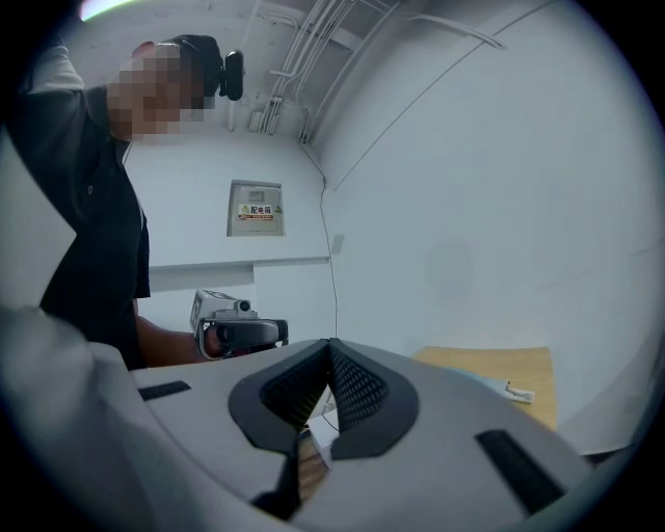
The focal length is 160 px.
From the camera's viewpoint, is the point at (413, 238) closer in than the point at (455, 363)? No.
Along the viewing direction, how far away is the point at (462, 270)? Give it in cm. 60.0
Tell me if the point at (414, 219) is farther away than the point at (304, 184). No.
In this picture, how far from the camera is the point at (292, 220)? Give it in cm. 135.2
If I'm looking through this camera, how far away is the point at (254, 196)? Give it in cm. 127.3
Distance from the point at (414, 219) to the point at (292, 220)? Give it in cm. 99.3
